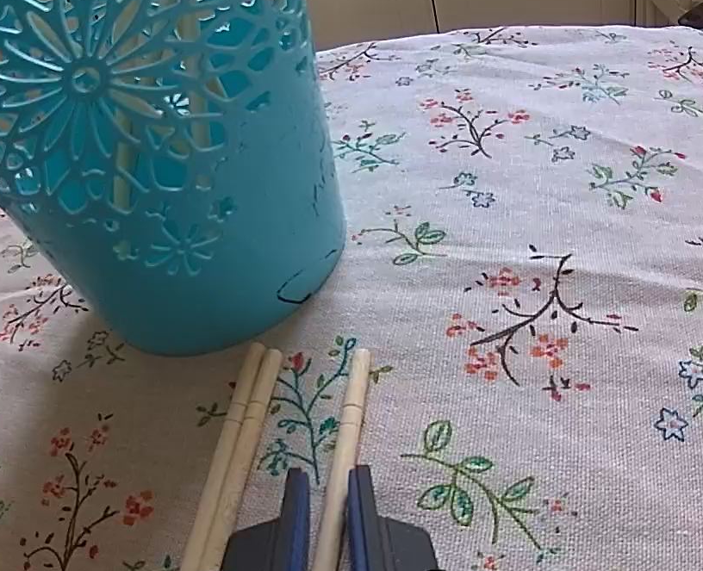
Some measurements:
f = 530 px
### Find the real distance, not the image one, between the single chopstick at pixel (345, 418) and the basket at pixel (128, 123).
approximately 0.092 m

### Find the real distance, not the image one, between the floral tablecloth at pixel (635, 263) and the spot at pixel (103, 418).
approximately 0.183 m

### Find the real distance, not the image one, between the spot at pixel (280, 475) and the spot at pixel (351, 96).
approximately 0.207 m

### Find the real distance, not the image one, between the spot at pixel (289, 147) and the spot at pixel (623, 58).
approximately 0.231 m

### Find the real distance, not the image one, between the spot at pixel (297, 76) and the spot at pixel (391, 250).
approximately 0.071 m

